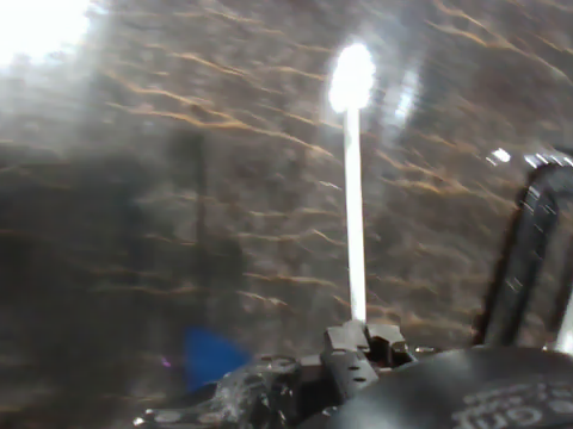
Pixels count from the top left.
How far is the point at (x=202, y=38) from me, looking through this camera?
16.5 in
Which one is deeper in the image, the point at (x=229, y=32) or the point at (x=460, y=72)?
the point at (x=460, y=72)
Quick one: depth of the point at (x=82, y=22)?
14.9 in
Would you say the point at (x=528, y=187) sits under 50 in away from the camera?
yes
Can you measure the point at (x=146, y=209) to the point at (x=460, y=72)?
12.9 in
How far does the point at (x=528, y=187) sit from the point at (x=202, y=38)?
15.8 in
